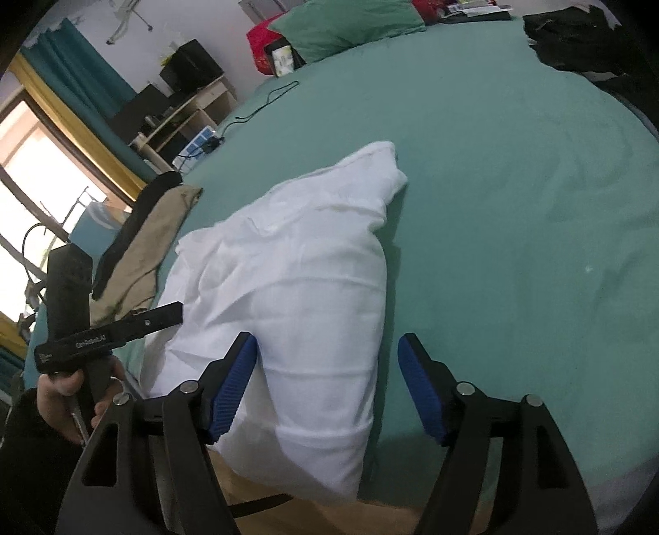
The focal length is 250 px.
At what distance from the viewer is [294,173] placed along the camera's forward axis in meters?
0.300

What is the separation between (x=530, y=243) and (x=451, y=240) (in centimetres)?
5.6

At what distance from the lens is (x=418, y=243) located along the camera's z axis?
164mm

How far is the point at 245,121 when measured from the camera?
0.661 m

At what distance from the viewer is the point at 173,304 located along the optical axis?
169mm

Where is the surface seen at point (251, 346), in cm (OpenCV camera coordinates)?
(-3.6, 3.5, 11.2)

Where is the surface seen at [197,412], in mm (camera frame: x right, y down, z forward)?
(-41, 44, 64)

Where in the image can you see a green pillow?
(341,24)

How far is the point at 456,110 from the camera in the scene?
222mm

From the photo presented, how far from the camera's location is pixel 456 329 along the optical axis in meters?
0.123

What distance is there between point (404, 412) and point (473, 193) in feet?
0.514

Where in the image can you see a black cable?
(270,100)

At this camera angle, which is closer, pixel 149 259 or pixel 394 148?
pixel 394 148

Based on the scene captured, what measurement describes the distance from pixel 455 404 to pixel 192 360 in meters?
0.162

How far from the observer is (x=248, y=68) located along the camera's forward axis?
1.375 meters

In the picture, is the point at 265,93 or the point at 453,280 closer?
the point at 453,280

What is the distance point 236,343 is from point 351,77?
2.002 feet

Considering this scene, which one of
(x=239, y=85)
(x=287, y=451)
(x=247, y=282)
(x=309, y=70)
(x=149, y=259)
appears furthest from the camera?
(x=239, y=85)

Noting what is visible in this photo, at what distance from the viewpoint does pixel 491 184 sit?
15.6 cm
